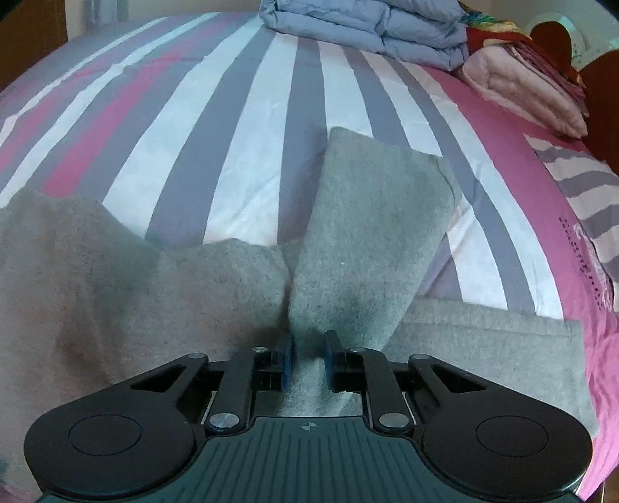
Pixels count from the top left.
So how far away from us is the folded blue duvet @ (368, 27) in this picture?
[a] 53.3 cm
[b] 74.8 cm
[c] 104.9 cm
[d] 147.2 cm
[a] 53.3 cm
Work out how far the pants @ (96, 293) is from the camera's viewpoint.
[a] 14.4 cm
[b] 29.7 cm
[a] 14.4 cm
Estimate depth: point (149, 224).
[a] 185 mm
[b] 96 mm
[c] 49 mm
[a] 185 mm
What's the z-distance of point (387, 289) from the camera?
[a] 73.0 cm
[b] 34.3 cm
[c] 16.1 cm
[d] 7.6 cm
[c] 16.1 cm
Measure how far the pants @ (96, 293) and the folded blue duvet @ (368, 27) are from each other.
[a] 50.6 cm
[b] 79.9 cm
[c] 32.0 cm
[b] 79.9 cm
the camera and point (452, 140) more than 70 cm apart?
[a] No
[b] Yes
[a] No
